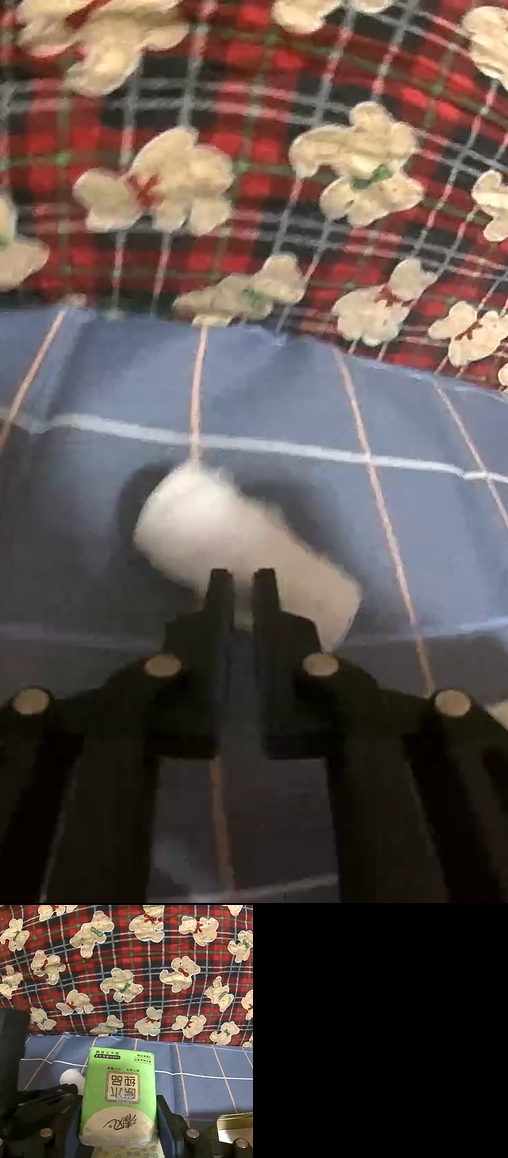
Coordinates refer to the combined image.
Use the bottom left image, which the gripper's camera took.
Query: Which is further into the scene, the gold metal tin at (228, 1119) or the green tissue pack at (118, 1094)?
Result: The gold metal tin
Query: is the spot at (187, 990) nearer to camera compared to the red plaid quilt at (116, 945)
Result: No
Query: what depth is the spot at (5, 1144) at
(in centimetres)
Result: 5.3 centimetres
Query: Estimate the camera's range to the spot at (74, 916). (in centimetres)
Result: 23.7 centimetres
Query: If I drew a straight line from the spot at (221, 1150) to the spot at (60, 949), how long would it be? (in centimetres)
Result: 33.7 centimetres
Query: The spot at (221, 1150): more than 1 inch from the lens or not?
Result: Yes
